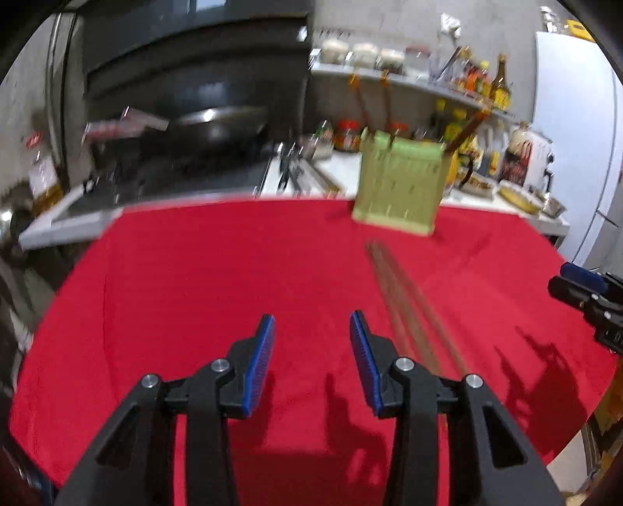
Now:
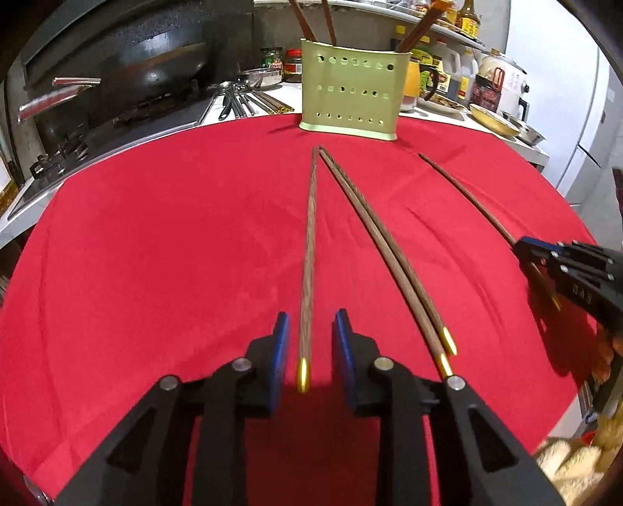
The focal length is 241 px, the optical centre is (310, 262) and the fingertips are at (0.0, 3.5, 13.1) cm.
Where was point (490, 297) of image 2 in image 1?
[504, 381]
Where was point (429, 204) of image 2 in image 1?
[458, 299]
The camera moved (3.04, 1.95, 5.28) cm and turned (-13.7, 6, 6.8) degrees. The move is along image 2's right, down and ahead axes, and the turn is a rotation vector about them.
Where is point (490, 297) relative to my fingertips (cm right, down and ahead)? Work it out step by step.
Same point in image 1: (504, 381)
Lens distortion: too large to triangulate
Depth by eye ≈ 14.2 cm
Right of the camera ≈ 13.5 cm
Down from the camera ≈ 2.6 cm
Offset = (right, down, depth) - fingertips = (13.5, 2.6, 14.2) - (0.0, 3.5, 13.1) = (13.5, -0.9, 1.1) cm
Between the fingers? no
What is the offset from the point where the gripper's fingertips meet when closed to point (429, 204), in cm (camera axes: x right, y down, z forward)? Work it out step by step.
Same point in image 1: (458, 299)
Lens distortion: too large to triangulate
Depth by eye ≈ 20.3 cm
Right of the camera ≈ 11.2 cm
Down from the camera ≈ -5.4 cm
Offset = (right, down, depth) - fingertips = (11.2, -5.4, 20.3) - (0.0, 3.5, 13.1) = (11.2, -8.9, 7.2) cm
Between the fingers? no
